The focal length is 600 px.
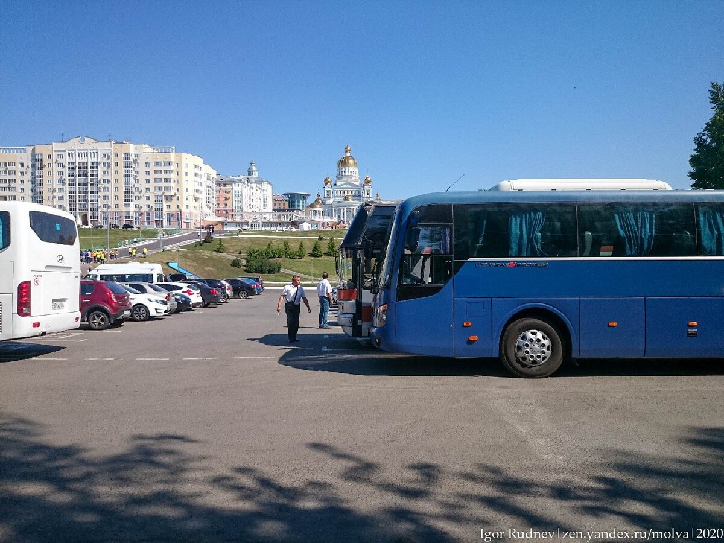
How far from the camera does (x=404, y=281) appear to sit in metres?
9.99

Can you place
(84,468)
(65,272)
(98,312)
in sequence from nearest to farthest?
(84,468), (65,272), (98,312)

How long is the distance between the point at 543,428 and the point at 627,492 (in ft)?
6.49

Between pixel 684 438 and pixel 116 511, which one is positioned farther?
pixel 684 438

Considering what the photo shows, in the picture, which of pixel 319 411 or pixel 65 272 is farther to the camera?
pixel 65 272

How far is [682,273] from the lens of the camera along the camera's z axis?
32.7ft

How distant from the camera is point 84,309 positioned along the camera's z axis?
19.1 meters

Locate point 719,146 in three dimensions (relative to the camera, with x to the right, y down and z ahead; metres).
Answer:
(21.41, -7.46, 36.12)

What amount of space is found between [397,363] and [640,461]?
6.59 metres

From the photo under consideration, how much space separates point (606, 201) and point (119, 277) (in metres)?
24.2

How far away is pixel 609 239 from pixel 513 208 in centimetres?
168

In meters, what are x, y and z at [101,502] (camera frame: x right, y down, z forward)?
(-1.96, 1.74, 4.53)

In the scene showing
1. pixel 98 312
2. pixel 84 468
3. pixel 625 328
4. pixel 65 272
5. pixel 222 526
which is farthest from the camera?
pixel 98 312

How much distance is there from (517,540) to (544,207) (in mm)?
7029

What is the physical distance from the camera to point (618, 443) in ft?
20.1

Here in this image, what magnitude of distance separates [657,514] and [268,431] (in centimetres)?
385

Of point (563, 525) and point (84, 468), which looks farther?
point (84, 468)

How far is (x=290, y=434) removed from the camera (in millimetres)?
6465

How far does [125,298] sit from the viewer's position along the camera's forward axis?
64.9ft

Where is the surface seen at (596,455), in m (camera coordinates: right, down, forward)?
(2.23, 1.74, 5.71)

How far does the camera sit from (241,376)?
1023 centimetres

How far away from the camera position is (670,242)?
10031mm

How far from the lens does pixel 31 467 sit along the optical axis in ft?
17.6
